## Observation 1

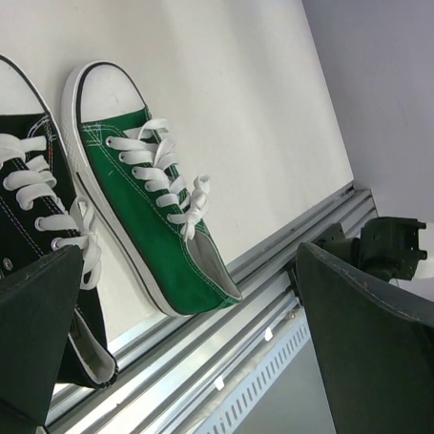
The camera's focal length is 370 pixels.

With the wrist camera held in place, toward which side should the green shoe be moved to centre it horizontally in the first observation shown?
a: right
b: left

a: right

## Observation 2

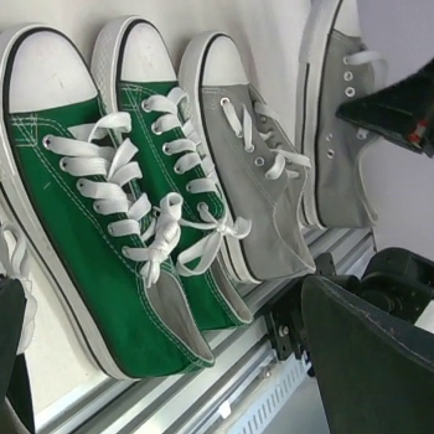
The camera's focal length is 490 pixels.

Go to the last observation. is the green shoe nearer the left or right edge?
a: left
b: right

a: left

